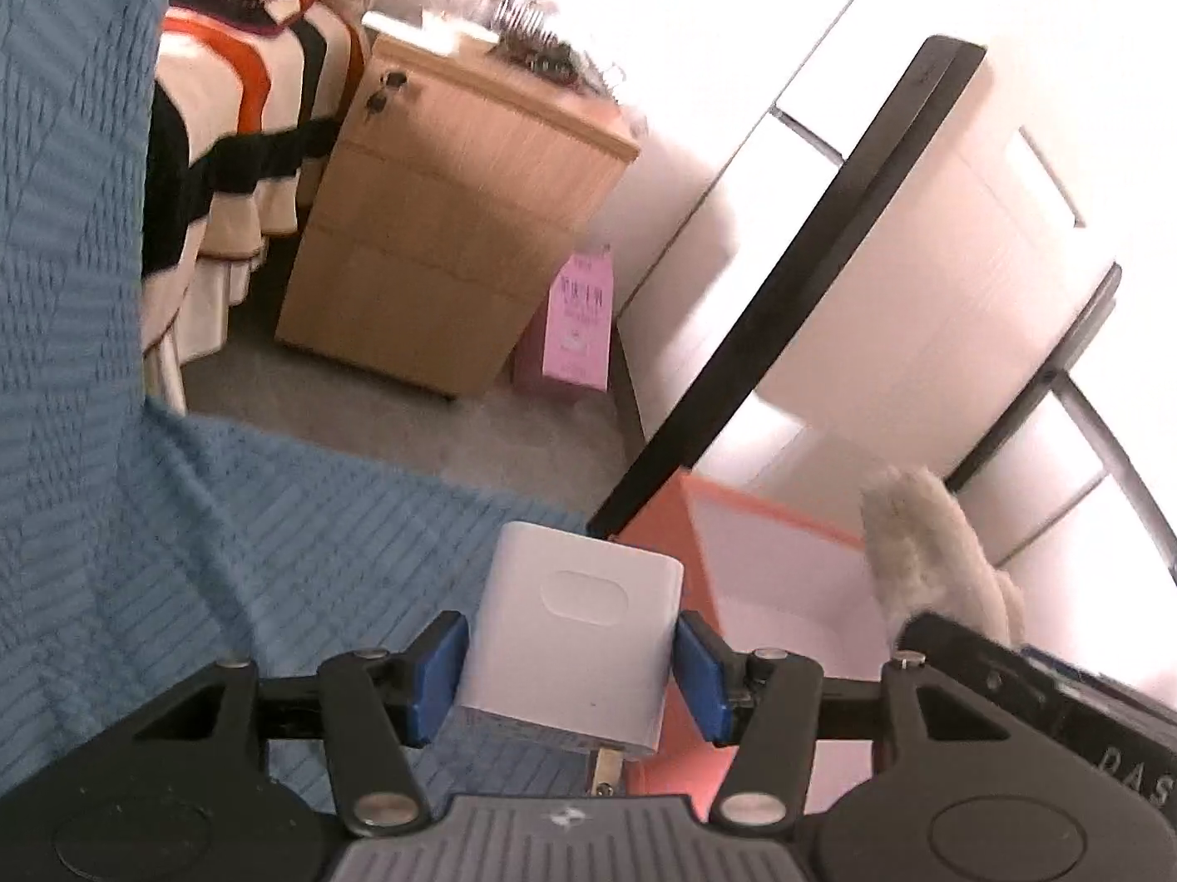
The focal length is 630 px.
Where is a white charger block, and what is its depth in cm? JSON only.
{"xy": [574, 623], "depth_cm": 14.8}
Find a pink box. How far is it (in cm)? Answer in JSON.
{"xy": [561, 357], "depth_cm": 127.6}
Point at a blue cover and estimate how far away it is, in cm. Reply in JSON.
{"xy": [98, 544], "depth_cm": 31.0}
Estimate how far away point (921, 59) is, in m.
0.29
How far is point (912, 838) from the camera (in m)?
0.05
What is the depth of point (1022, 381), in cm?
48.4
